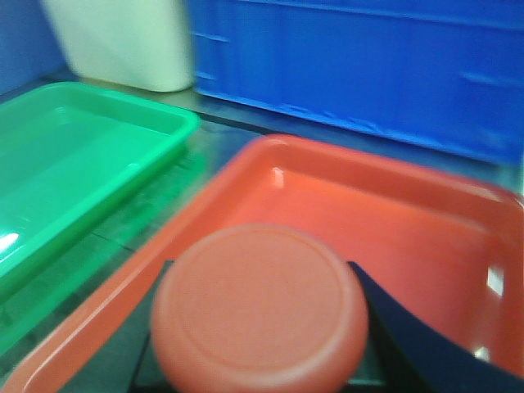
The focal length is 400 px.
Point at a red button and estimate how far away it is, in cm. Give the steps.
Position in the image: (260, 311)
Opposite edges: (153, 308), (366, 308)
Size in pixels = 366 − 153 = 213 px
Physical size ≈ 4.3 cm
Depth = focal length × physical size ÷ size in pixels = 400 × 4.3 ÷ 213 = 8.1 cm
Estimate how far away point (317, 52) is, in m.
0.456
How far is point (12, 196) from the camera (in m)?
0.417
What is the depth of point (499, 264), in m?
0.313
